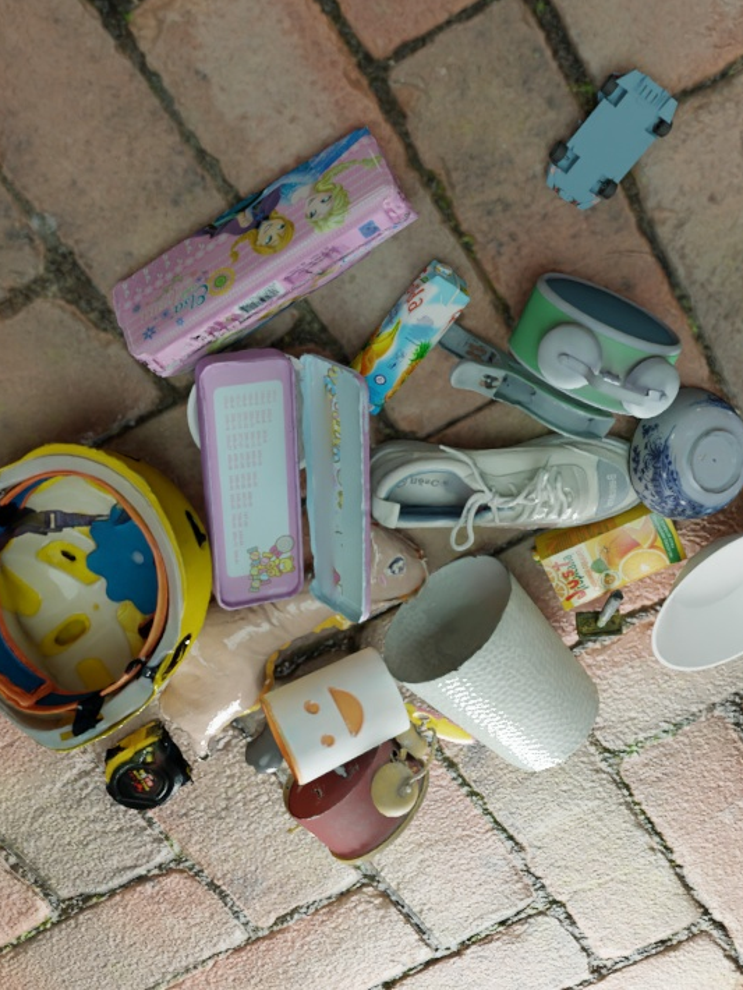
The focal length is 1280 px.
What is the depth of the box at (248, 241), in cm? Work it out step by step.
Endpoints: (126, 343), (392, 173)
True size ~ 23.4 cm
Size in the image = sqrt((392 - 126)**2 + (343 - 173)**2) = 316 px
Distance from the camera = focal length * true size / size in the image = 1280 * 23.4 / 316 = 94.8 cm
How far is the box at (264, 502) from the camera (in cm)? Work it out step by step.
Endpoints: (274, 350), (278, 600)
True size ~ 19.3 cm
Size in the image = sqrt((278 - 274)**2 + (600 - 350)**2) = 250 px
Distance from the camera = focal length * true size / size in the image = 1280 * 19.3 / 250 = 98.8 cm
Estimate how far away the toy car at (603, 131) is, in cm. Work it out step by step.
Endpoints: (656, 82), (563, 200)
True size ~ 11.1 cm
Size in the image = sqrt((656 - 563)**2 + (200 - 82)**2) = 150 px
Distance from the camera = focal length * true size / size in the image = 1280 * 11.1 / 150 = 94.7 cm
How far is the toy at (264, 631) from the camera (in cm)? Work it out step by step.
Endpoints: (162, 721), (400, 534)
True size ~ 26.3 cm
Size in the image = sqrt((400 - 162)**2 + (721 - 534)**2) = 303 px
Distance from the camera = focal length * true size / size in the image = 1280 * 26.3 / 303 = 111.1 cm
